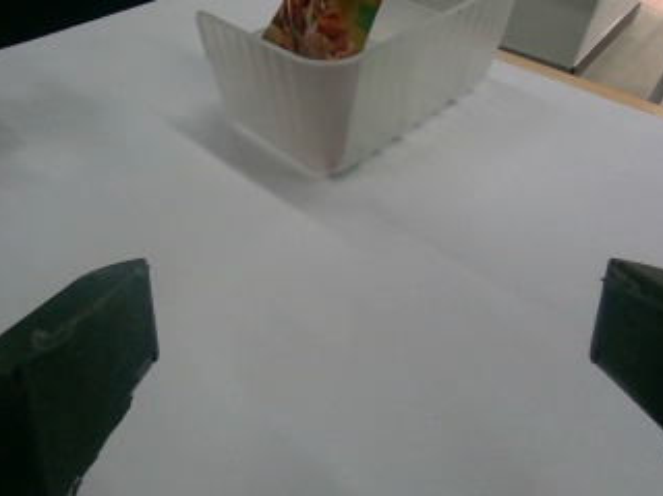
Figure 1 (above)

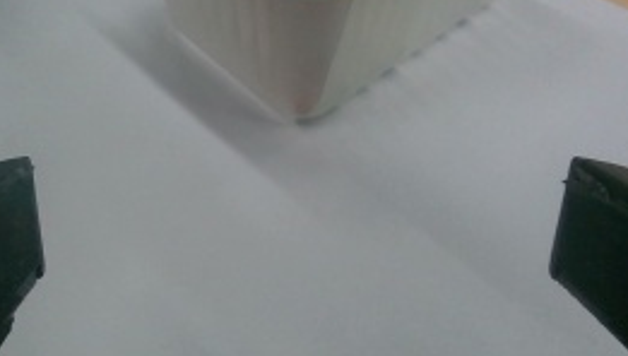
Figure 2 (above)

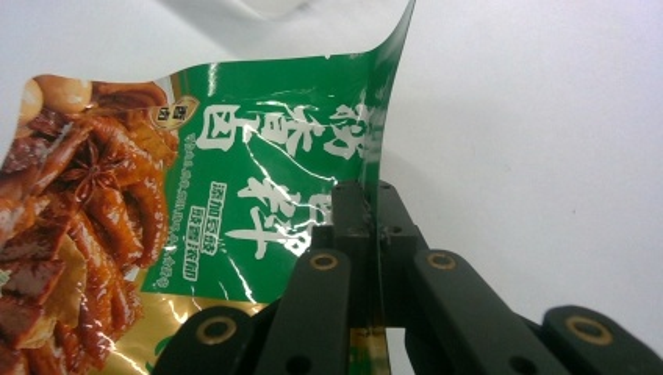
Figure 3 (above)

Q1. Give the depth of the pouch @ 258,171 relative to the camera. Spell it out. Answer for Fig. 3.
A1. six inches

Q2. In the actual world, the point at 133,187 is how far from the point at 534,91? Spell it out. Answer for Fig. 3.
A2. eight inches

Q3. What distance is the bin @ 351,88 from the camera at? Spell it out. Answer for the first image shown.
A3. ten inches

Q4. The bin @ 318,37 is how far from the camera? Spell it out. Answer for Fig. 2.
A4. nine inches

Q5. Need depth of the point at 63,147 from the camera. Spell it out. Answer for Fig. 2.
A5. ten inches

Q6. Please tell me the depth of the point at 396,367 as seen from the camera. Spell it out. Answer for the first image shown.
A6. nine inches

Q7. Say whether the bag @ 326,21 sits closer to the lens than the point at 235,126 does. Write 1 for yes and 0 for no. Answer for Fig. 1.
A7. 1

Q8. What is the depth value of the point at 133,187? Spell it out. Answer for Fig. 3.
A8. six inches

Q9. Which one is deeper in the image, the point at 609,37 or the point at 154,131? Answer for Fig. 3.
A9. the point at 609,37

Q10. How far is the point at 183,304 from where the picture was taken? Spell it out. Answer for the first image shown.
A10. ten inches

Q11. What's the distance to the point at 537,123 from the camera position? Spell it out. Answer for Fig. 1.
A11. fourteen inches

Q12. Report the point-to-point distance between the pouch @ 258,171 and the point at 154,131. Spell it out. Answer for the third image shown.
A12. two inches

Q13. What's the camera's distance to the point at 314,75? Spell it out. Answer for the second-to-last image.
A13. ten inches

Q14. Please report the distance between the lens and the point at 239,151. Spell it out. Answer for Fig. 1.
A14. fourteen inches

